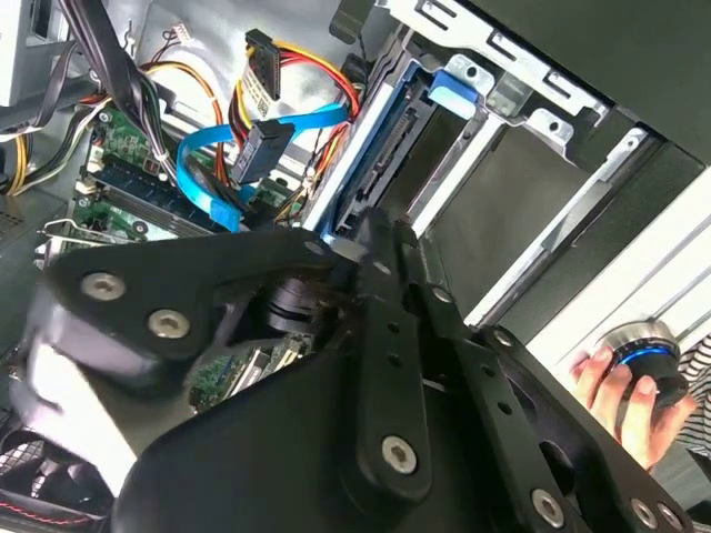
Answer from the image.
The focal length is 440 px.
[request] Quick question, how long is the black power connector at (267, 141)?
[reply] 2.3 centimetres
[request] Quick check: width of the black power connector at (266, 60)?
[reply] 1.2 centimetres
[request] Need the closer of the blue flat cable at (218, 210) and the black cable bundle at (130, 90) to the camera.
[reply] the blue flat cable
